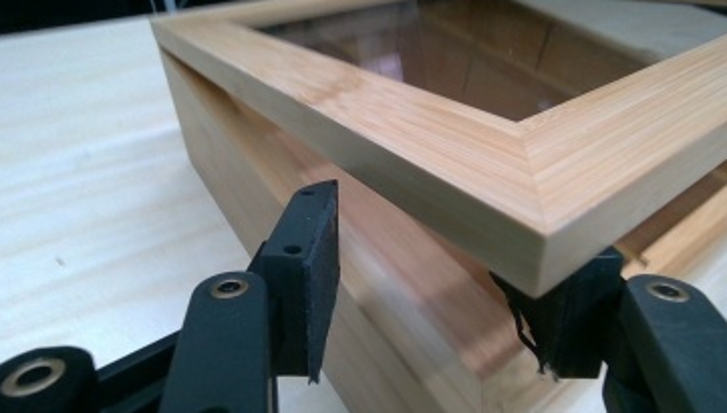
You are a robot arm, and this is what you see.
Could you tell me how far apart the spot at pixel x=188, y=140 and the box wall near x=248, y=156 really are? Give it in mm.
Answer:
105 mm.
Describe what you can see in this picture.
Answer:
A pale box with a see-through panel in its lid sits on a light wood-grained surface, and the lid is slightly raised. Two black gripper fingers reach in from the bottom, with the right one tucked under the corner of the lid.
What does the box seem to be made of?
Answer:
It seems to be made of light-coloured wood or bamboo.
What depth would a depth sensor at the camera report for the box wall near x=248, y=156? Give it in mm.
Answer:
164 mm.
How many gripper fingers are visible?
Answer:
Two gripper fingers.
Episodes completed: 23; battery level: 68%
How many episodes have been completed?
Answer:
23 episodes
